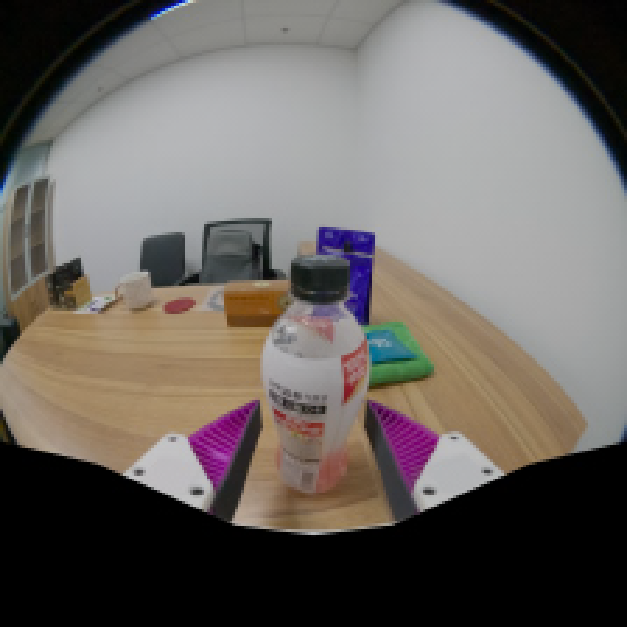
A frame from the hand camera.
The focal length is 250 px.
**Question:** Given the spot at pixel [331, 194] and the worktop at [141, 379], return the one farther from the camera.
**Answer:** the spot at pixel [331, 194]

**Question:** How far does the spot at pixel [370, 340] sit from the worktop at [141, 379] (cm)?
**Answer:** 38.9 centimetres

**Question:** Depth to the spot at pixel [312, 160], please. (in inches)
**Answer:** 60.5 inches

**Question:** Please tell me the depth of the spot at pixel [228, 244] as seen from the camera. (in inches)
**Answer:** 48.5 inches

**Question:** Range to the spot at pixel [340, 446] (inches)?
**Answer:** 6.3 inches

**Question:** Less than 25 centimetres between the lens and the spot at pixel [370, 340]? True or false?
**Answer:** false

